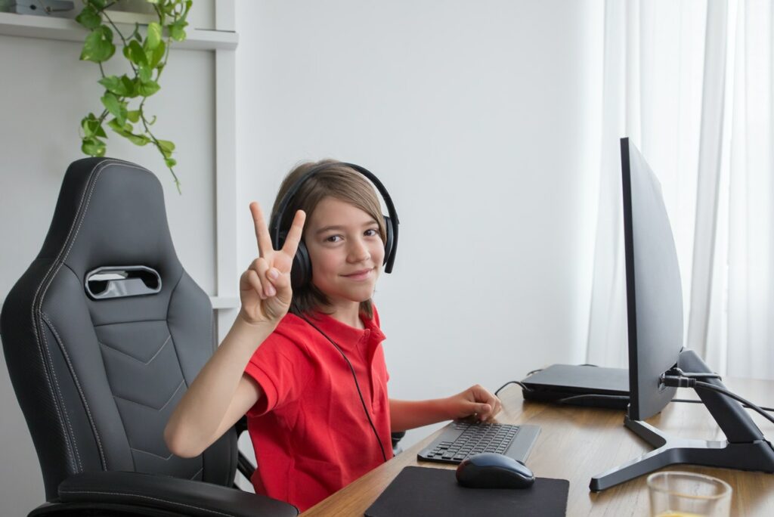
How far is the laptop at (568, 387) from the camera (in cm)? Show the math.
Endpoints: (520, 381), (629, 389)
Actual size ≈ 21.5 cm
Apparent size = √((629 - 520)² + (389 - 381)²) = 109 px
Focal length ≈ 710 px
Depth = focal length × actual size / apparent size = 710 × 21.5 / 109 = 140.0 cm
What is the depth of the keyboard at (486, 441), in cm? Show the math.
Endpoints: (420, 450), (530, 450)
Actual size ≈ 16.9 cm
Apparent size = 530 - 420 = 110 px
Depth = focal length × actual size / apparent size = 710 × 16.9 / 110 = 109.1 cm
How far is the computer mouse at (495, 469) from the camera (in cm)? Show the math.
Endpoints: (455, 475), (535, 477)
Actual size ≈ 9.5 cm
Apparent size = √((535 - 455)² + (477 - 475)²) = 80 px
Depth = focal length × actual size / apparent size = 710 × 9.5 / 80 = 84.3 cm
